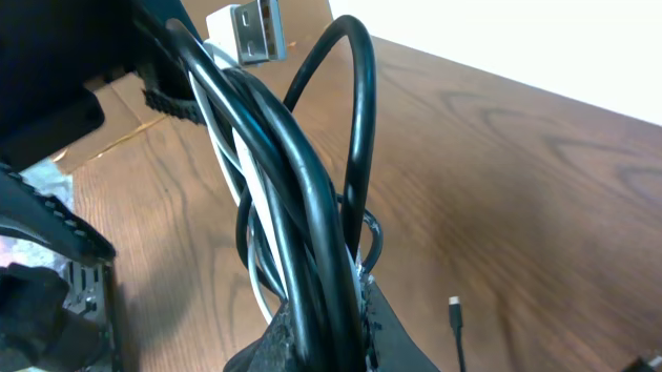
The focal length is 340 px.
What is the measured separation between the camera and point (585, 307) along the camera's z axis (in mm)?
335

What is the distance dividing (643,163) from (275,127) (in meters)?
0.527

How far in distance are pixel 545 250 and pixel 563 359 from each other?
116mm

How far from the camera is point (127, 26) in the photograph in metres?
0.150

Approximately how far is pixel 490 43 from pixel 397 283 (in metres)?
0.458

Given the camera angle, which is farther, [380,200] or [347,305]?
[380,200]

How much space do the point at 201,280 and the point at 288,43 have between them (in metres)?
0.727

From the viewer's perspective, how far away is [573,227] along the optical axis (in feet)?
1.286

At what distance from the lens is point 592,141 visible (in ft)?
1.522

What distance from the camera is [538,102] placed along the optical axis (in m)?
0.542

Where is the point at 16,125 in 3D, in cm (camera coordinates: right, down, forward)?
(-12.8, -2.5, 13.6)

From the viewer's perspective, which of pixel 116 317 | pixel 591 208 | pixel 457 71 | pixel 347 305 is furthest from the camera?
pixel 457 71

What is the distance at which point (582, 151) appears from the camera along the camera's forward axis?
1.498 ft

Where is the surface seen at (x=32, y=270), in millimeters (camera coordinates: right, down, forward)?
(-319, 90, 357)

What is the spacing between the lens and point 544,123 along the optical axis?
510 mm

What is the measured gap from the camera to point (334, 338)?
6.8 centimetres

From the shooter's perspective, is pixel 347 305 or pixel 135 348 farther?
pixel 135 348

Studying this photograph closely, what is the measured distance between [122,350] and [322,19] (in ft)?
2.982

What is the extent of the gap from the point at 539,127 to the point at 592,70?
10.1 cm

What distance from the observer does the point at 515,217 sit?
1.379 feet

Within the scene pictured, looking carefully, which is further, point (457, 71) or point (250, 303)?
point (457, 71)

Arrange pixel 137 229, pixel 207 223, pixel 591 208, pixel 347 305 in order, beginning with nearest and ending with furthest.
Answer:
pixel 347 305, pixel 591 208, pixel 207 223, pixel 137 229

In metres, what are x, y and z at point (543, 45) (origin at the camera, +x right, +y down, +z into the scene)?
(0.327, -0.216, 0.520)
